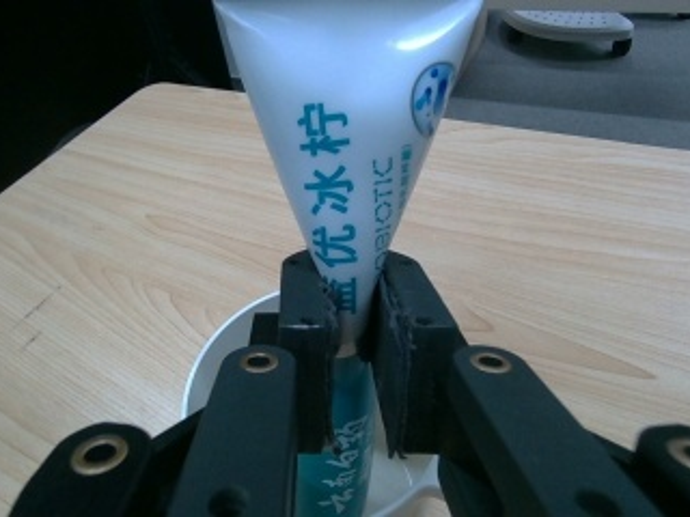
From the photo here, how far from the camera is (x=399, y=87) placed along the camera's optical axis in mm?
65

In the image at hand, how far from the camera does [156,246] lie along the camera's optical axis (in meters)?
0.32

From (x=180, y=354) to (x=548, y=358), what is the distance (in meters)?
0.19

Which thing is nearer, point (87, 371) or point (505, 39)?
point (87, 371)

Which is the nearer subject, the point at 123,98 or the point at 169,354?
the point at 169,354

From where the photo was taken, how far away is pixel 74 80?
130.3cm

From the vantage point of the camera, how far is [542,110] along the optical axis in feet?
4.79

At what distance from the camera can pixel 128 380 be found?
0.25 m

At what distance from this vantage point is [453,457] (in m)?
0.07

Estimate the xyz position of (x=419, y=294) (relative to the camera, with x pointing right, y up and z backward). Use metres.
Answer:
(0.013, -0.007, -0.087)

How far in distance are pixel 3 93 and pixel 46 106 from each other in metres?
0.13

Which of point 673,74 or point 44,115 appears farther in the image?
point 673,74

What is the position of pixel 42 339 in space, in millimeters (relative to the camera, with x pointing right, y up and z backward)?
(-187, -50, -273)

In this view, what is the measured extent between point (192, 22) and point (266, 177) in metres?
1.26

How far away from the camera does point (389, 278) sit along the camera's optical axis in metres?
0.09

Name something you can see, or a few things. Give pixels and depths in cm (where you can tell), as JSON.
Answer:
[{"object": "white toothpaste tube", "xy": [346, 119], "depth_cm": 6.7}, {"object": "white cup", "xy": [210, 360]}]

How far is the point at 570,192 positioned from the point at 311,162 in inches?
11.42

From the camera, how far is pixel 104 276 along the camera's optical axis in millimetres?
304
